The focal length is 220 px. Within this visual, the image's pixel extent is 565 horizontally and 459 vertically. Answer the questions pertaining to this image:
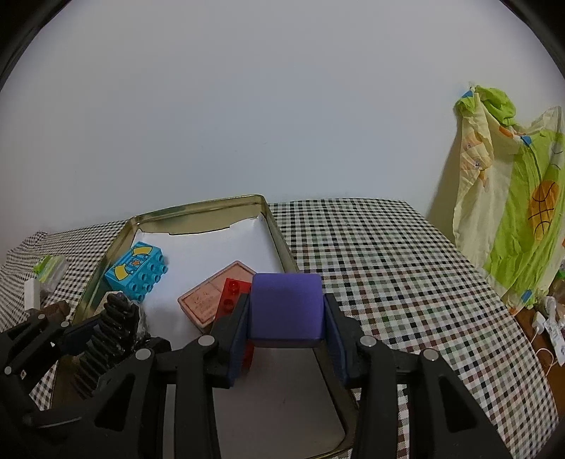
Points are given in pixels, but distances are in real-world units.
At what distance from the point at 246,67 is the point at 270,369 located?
0.381 m

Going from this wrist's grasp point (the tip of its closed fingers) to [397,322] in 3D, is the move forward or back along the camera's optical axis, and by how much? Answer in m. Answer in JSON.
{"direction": "forward", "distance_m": 0.045}

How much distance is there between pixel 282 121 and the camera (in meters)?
0.313

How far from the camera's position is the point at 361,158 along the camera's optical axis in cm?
35.8

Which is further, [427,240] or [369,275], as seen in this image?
[427,240]

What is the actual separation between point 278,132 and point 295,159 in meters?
0.055

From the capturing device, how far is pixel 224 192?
37.3 cm

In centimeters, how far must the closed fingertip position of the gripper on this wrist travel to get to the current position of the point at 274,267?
10.2

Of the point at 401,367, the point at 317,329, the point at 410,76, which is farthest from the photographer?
the point at 410,76

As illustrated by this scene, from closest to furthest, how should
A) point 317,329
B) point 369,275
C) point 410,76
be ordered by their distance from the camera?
point 317,329, point 369,275, point 410,76

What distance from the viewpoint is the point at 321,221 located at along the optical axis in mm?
330

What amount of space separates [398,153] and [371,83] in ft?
0.471

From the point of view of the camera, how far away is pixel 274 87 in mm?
278

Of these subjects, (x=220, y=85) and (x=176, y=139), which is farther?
(x=176, y=139)

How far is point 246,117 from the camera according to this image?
303 millimetres

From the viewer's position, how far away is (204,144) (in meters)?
0.319

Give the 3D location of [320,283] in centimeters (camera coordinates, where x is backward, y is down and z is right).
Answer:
(-11.5, 2.3, 1.9)

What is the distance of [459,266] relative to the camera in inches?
9.00

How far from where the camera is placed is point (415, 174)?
0.379 m

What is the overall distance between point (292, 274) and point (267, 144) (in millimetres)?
281

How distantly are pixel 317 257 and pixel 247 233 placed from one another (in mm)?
97

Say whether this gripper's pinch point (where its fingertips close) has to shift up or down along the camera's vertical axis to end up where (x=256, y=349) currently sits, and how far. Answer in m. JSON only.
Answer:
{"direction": "down", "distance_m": 0.047}

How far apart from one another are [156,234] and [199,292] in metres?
0.153

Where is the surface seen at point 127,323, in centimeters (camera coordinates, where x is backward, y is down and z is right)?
(-8.9, 4.5, -8.6)

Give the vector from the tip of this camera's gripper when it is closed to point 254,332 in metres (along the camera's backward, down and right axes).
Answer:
(0.031, 0.008, -0.016)

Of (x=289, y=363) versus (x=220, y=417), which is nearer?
(x=220, y=417)

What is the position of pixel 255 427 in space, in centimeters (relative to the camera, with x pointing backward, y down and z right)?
(-10.3, 12.2, -2.0)
